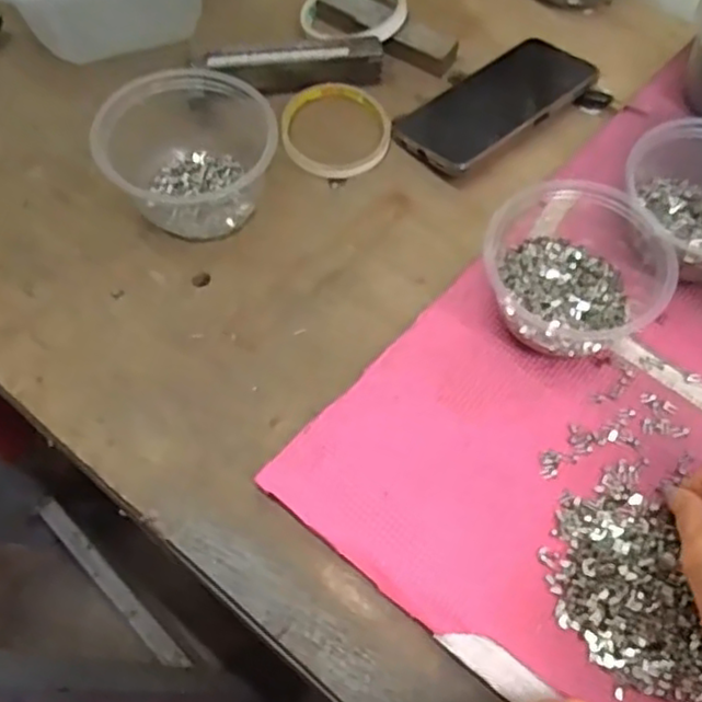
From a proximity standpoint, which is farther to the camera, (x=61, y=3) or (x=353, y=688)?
(x=61, y=3)

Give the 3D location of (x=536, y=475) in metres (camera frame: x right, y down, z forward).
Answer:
(0.113, 0.076, 0.435)

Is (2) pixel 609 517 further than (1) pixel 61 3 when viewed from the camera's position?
No

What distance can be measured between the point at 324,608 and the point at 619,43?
534mm

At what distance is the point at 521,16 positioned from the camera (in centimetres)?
64.9

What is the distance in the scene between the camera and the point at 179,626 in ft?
3.417

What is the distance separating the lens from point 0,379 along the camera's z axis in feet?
1.594

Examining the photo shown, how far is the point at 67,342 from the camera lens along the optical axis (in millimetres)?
499

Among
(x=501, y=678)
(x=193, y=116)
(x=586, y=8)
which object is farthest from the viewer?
(x=586, y=8)

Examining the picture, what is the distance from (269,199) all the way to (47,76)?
213mm

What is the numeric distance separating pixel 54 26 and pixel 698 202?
475 mm

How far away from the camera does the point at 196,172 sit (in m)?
0.561

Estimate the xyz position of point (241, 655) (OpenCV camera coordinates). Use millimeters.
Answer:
(-157, 446, 1058)

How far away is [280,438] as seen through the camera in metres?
0.467

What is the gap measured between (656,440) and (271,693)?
0.775 metres

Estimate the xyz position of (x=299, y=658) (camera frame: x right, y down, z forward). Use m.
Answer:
(-0.028, 0.171, 0.399)

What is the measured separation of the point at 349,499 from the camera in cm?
43.2

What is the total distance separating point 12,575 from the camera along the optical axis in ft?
3.540

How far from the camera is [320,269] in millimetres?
525

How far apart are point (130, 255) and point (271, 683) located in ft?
2.421

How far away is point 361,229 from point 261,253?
0.074m

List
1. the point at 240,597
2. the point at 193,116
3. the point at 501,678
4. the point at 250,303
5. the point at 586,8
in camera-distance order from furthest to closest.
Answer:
the point at 586,8
the point at 193,116
the point at 250,303
the point at 240,597
the point at 501,678

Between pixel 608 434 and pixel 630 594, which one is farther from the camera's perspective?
pixel 608 434
